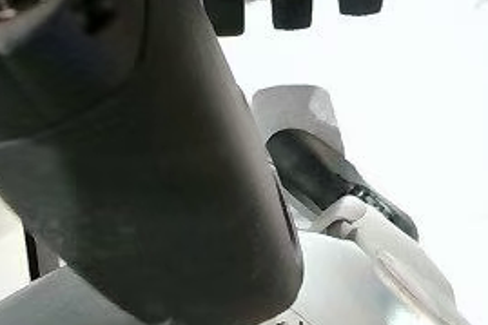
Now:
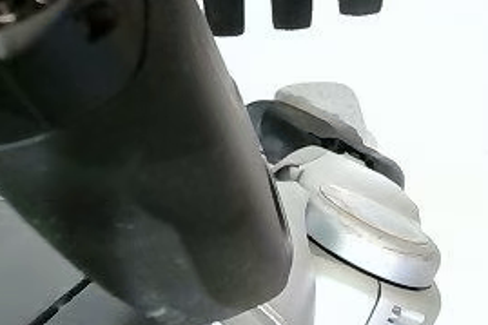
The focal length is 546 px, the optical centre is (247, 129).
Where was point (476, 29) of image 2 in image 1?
out of view
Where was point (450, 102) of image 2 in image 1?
[482, 175]
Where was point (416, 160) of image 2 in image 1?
[435, 223]
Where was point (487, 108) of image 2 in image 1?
out of view
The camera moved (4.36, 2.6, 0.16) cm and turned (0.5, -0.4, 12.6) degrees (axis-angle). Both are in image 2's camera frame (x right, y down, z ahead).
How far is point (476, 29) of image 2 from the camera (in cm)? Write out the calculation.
Match in image 1: out of view, so can't triangulate
Depth ≈ 56.8 cm
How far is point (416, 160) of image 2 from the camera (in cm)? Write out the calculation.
Match in image 1: (435, 223)
Lens distortion: small
With the camera's turn undone = (435, 223) rotated by (-0.5, 0.4, -12.6) degrees = (456, 184)
Parallax in x = 456 − 416 = 40 px
Pixels from centre = 456 − 247 = 209 px
Depth = (focal length × move right − pixels from centre × move ahead) ÷ parallax = (546 × 4.36 − 209 × 0.16) ÷ 40 = (2380.56 − 33.44) ÷ 40 = 2347.12 ÷ 40 = 58.7 cm
